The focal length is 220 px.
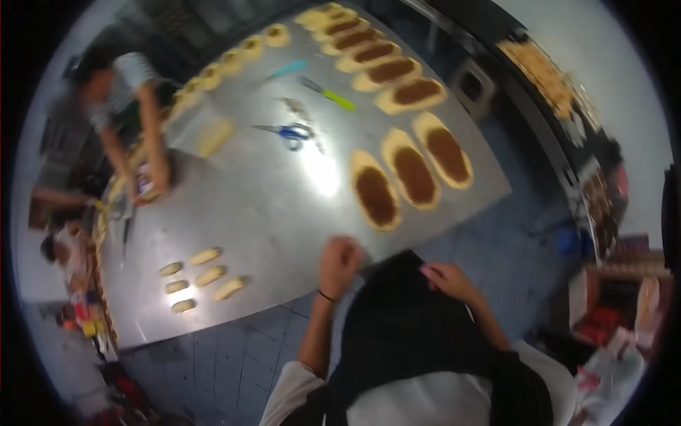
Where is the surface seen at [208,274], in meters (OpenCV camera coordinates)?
(-0.397, 0.159, 0.531)

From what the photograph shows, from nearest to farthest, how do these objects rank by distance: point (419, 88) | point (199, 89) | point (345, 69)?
point (419, 88)
point (345, 69)
point (199, 89)

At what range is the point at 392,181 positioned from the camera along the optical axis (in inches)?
19.04

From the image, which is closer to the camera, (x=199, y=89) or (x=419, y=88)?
(x=419, y=88)

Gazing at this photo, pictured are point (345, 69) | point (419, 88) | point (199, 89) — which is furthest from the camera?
point (199, 89)

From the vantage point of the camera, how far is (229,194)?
547mm

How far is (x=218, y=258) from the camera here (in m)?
0.53

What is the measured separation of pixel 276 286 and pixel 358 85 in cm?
57.4

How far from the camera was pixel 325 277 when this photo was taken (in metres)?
0.40

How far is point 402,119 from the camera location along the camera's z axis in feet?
1.61

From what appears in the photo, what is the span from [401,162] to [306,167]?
231 mm

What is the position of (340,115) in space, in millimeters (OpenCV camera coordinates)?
(-13, -265, 514)

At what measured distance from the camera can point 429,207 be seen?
18.48 inches

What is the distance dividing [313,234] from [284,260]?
9.6 centimetres

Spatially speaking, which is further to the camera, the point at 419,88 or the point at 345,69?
the point at 345,69

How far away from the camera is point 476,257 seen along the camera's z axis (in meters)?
1.22

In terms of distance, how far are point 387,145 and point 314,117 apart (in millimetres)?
207

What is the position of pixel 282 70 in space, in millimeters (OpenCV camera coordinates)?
(-204, -480, 564)

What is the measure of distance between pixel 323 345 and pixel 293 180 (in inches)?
15.39

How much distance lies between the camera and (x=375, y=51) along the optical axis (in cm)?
52.2

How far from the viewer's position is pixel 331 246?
41.4cm

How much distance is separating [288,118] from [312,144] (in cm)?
11.3
